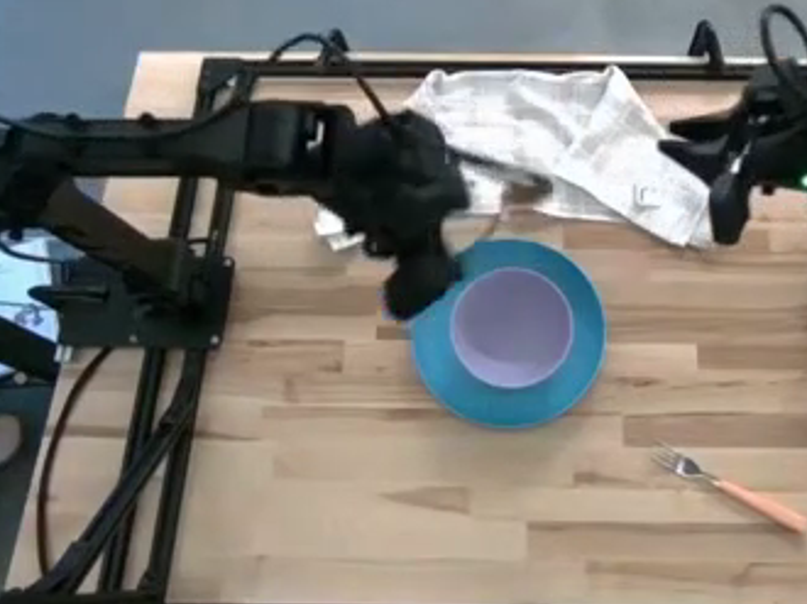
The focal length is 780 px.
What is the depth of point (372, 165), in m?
0.645
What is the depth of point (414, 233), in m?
0.732
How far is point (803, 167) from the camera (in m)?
0.615
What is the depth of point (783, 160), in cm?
62.2
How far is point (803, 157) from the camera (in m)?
0.613
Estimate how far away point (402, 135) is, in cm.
63.6
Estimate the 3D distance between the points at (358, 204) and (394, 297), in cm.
8.9
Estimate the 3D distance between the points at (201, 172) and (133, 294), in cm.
32.5
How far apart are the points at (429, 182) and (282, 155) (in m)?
0.147
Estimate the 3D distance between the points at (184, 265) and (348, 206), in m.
0.340
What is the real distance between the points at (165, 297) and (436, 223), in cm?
35.8
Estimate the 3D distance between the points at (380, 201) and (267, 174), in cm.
11.3
